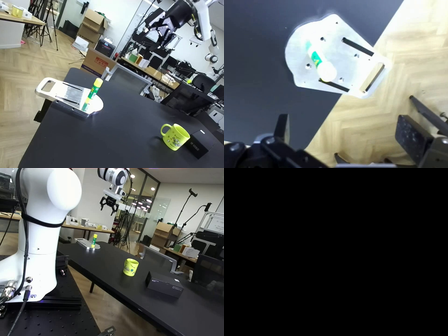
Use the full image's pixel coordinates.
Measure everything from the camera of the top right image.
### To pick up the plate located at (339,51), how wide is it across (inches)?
Best guess: 6.9 inches.

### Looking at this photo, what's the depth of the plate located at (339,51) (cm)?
The plate located at (339,51) sits about 48.3 centimeters away.

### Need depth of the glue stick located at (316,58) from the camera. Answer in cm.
Roughly 41.8 centimeters.

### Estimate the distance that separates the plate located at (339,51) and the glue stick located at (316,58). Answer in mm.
It comes to 93 millimeters.

